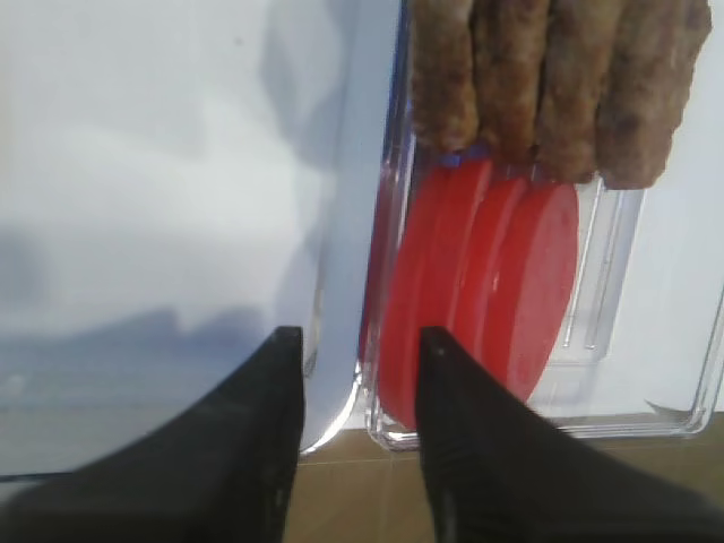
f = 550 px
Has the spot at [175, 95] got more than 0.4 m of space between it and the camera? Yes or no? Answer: No.
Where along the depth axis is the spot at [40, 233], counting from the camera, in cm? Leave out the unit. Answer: 16.7
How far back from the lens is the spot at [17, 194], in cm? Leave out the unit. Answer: 16.3
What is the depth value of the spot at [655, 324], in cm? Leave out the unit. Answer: 25.4
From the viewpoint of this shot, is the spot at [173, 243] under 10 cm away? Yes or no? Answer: No.
